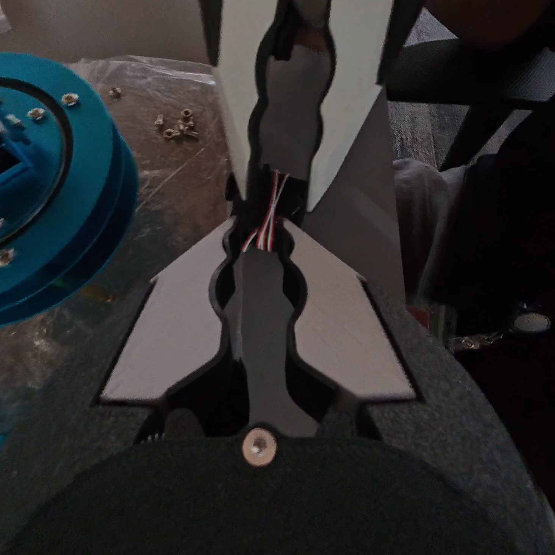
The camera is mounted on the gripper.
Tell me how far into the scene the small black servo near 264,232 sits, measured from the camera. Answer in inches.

6.4 inches.

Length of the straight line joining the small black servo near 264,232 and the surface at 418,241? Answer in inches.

10.8 inches.

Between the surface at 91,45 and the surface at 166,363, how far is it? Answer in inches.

11.2 inches.

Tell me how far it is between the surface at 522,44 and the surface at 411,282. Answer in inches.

10.6 inches.

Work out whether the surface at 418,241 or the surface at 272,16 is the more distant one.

The surface at 418,241.

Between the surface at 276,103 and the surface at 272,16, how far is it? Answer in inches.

4.0 inches.

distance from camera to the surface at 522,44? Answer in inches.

12.0 inches.

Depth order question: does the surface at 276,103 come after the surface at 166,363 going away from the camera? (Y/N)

Y.

